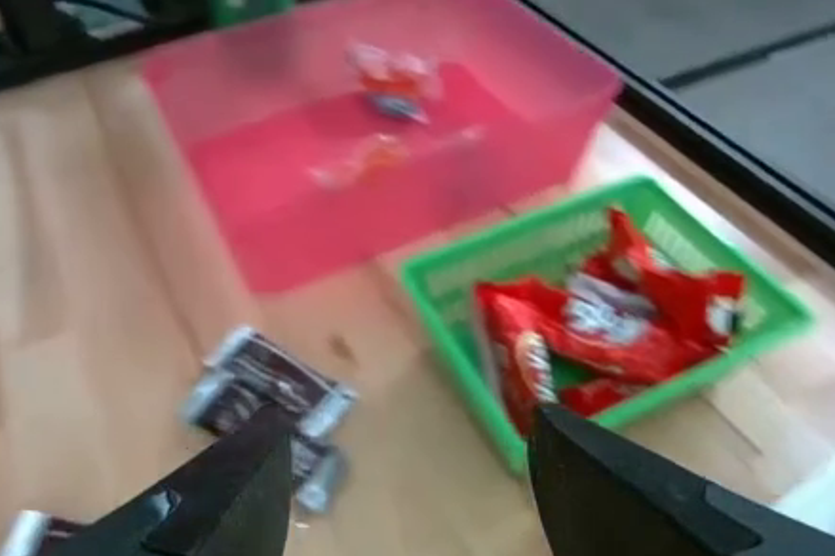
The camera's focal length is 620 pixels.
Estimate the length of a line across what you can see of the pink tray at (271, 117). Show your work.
Actual size ≈ 25.8 cm
Edge pixels: (198, 180), (561, 35)
Size in pixels = √((561 − 198)² + (180 − 35)²) = 391 px
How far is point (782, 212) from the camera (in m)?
0.371
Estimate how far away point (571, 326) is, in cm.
29.0
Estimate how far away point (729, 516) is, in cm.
6.6
